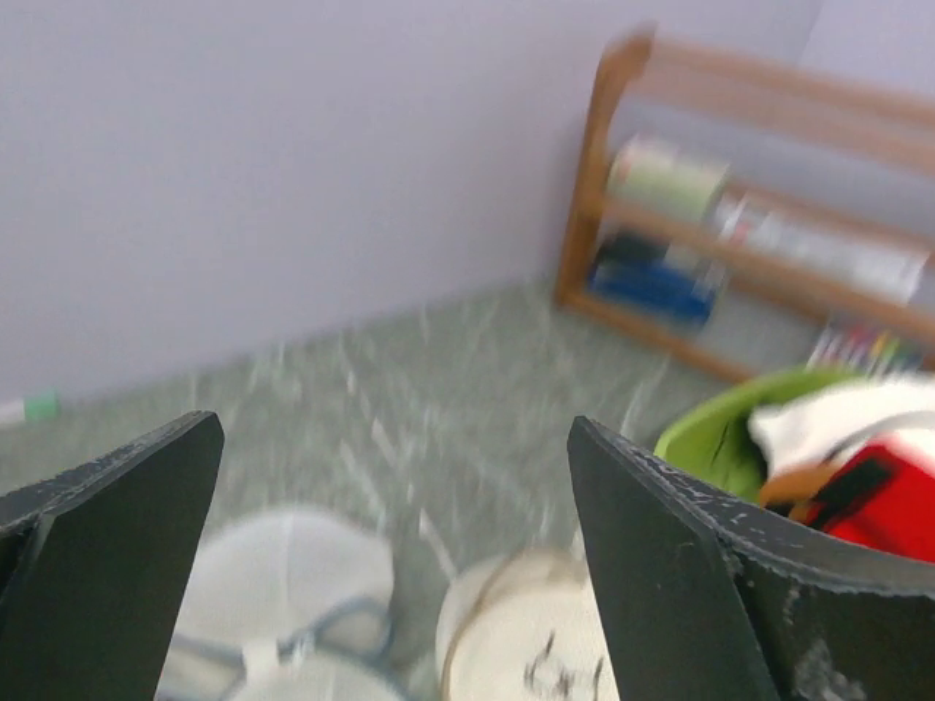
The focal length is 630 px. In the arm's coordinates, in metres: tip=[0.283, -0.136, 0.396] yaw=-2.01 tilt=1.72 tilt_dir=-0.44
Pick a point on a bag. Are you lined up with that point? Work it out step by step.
Bag: at (532, 657)
Going straight down, the gripper lands: below the image
Error right in the image ≈ 0.088 m
Error up in the image ≈ 0.089 m
Image right, in the arm's axes = (cos(yaw), sin(yaw)) = (cos(-2.01), sin(-2.01)) = (-0.425, -0.905)
Image up, in the arm's axes = (-sin(yaw), cos(yaw)) = (0.905, -0.425)
Move = error right × image right + error up × image up = 0.088 × (-0.425, -0.905) + 0.089 × (0.905, -0.425) = (0.043, -0.117) m
Goal = tip + move = (0.283, -0.136) + (0.043, -0.117) = (0.326, -0.253) m
Length of the move = √(0.043² + (-0.117)²) = 0.125 m
Lined up (within 0.02 m)? 0.125 ≥ 0.02, so no
